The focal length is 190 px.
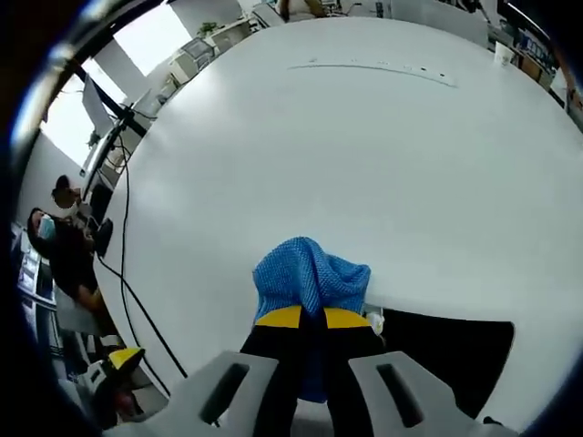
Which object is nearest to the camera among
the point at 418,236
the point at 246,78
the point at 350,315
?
the point at 350,315

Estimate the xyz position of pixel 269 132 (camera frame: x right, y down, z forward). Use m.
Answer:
(-0.039, -0.105, 0.206)

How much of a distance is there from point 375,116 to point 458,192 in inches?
4.71

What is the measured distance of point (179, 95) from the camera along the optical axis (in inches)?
16.89

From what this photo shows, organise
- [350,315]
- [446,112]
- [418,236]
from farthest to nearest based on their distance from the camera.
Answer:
[446,112], [418,236], [350,315]

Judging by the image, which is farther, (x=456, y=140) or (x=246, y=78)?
(x=246, y=78)

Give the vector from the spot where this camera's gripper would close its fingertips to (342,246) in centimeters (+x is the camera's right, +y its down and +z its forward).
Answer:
(1.9, -3.6, 1.4)

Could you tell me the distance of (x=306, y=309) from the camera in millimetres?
99

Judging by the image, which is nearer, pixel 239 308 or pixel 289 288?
pixel 289 288

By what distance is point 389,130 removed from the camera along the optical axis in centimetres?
16.8

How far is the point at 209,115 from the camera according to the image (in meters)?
0.270

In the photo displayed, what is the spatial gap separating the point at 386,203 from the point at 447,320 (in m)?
0.108

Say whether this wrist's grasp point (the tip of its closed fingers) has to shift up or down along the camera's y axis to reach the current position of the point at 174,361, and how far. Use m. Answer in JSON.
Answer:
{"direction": "down", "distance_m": 0.109}

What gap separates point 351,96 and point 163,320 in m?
0.359

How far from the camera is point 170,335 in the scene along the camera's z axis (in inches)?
5.99

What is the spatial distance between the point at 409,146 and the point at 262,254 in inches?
6.76

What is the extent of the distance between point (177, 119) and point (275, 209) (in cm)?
37.9

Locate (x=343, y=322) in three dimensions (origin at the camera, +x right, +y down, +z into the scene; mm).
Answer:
(21, 51, 85)

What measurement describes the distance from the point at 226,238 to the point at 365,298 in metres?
0.133

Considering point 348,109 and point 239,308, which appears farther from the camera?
point 348,109

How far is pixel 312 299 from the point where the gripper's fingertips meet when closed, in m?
0.031

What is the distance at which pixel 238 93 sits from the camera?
27.2cm

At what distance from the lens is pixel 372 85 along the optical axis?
200 millimetres

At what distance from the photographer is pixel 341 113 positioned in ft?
0.626

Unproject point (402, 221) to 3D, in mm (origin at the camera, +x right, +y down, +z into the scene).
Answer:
(79, 0, 136)

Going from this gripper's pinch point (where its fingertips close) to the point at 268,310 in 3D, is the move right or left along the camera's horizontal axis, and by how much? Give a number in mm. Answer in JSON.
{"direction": "left", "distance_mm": 33}

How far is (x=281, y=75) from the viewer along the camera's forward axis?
0.259 meters
